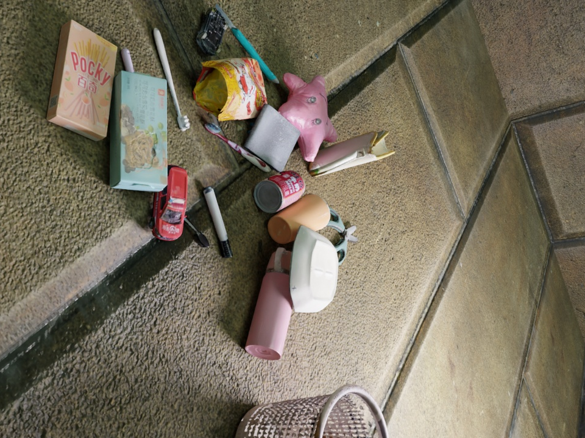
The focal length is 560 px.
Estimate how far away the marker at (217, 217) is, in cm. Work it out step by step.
Opposite edges: (207, 187), (228, 258)
Actual size parallel to the image plane: about 12.9 cm
Apparent size = sqrt((228 - 207)^2 + (258 - 187)^2) = 74 px
Distance = focal length * actual size / apparent size = 560 * 12.9 / 74 = 97.6 cm
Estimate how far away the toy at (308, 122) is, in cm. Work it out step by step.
Opposite edges: (289, 72), (309, 162)
Actual size parallel to the image plane: about 19.7 cm
Apparent size = sqrt((309 - 289)^2 + (162 - 72)^2) = 92 px
Distance = focal length * actual size / apparent size = 560 * 19.7 / 92 = 119.9 cm
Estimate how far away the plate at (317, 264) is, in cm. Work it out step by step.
Opposite edges: (310, 229), (301, 313)
Actual size parallel to the image plane: about 16.3 cm
Apparent size = sqrt((310 - 301)^2 + (313 - 229)^2) = 84 px
Distance = focal length * actual size / apparent size = 560 * 16.3 / 84 = 108.7 cm
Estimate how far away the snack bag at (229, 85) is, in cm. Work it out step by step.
Opposite edges: (192, 90), (265, 90)
Actual size parallel to the image plane: about 13.7 cm
Apparent size = 265 - 192 = 73 px
Distance = focal length * actual size / apparent size = 560 * 13.7 / 73 = 105.1 cm
